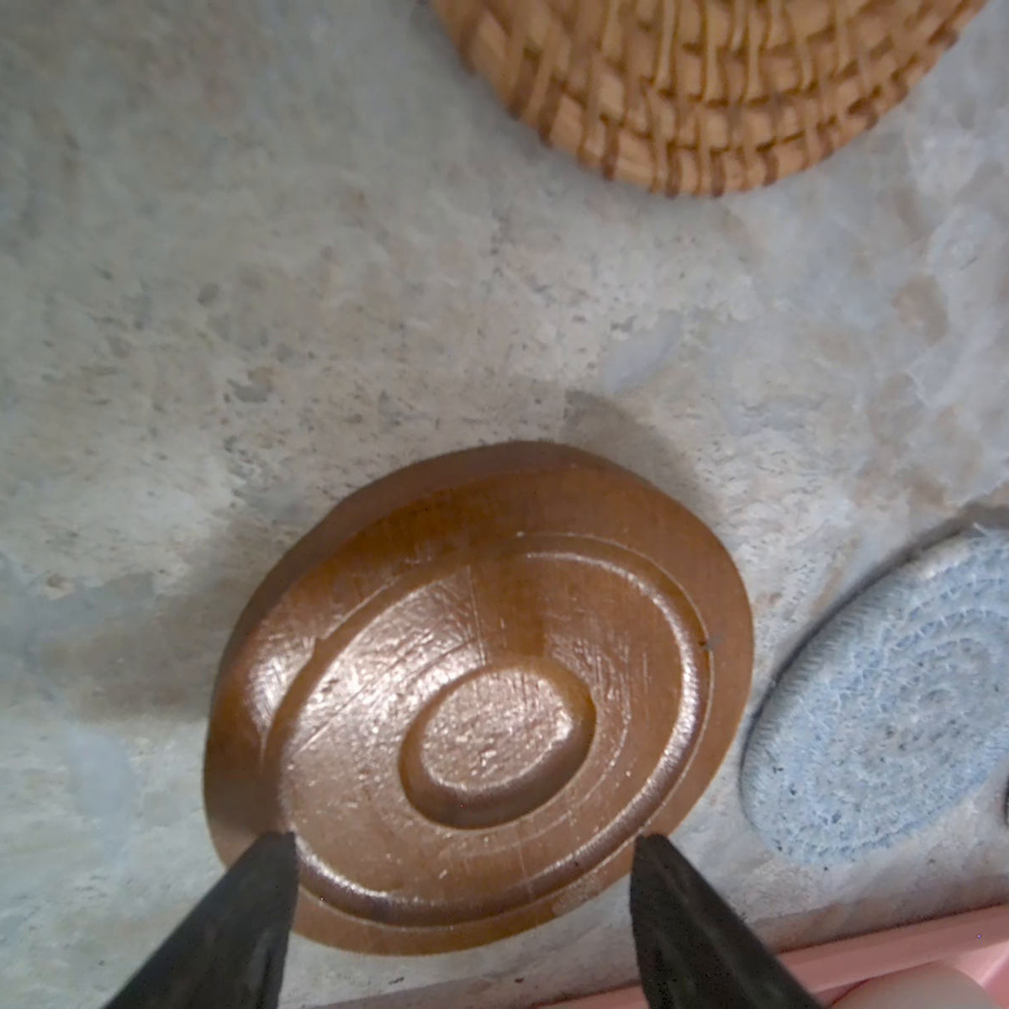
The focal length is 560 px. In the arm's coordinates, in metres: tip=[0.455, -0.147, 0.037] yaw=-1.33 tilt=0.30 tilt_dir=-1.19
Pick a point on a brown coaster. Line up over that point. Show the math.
Brown coaster: pixel (486, 667)
Spot straight below the gripper: (440, 794)
Gap right in the picture ~ 0.008 m
Gap up in the picture ~ 0.026 m
Picture right, in the arm's axes = (cos(yaw), sin(yaw)) = (cos(-1.33), sin(-1.33)) = (0.238, -0.971)
Picture up, in the arm's axes = (-sin(yaw), cos(yaw)) = (0.971, 0.238)
Move = gap right * picture right + gap up * picture up = 0.008 * (0.238, -0.971) + 0.026 * (0.971, 0.238) = (0.027, -0.002) m
New position = tip + move = (0.455, -0.147) + (0.027, -0.002) = (0.482, -0.149) m
Length of the move = sqrt(0.027**2 + (-0.002)**2) = 0.027 m
Lined up before moving (within 0.02 m)? 0.027 >= 0.02, so no
